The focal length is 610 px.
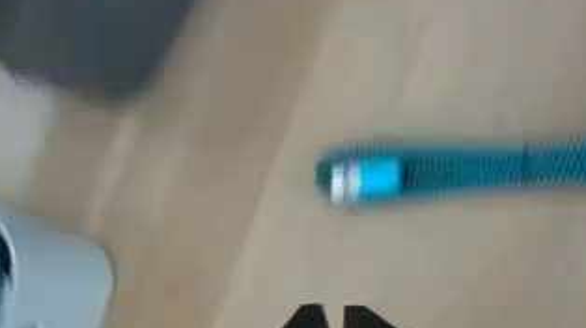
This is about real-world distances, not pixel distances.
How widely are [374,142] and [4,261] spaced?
8.12 inches

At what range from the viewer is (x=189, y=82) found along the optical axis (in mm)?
316

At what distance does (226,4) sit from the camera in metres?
0.320

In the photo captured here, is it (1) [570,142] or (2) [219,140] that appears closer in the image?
(1) [570,142]

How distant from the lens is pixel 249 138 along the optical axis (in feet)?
0.972

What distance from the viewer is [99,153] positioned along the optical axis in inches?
12.62

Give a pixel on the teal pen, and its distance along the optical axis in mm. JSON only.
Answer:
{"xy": [553, 164], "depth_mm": 246}

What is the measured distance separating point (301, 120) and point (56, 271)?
13.1 centimetres

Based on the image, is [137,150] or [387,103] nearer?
[387,103]

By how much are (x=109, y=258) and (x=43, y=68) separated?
11.7cm

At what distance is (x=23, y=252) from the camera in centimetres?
23.9

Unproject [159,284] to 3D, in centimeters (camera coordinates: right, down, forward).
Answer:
(-6.5, 5.9, 28.7)

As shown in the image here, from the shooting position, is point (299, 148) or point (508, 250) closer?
point (508, 250)

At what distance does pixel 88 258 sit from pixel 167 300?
0.044 m

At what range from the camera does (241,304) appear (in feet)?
0.890

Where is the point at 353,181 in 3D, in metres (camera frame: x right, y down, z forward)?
(0.025, 0.008, 0.255)

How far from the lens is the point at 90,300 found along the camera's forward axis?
278mm

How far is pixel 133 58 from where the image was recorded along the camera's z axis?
0.287 m
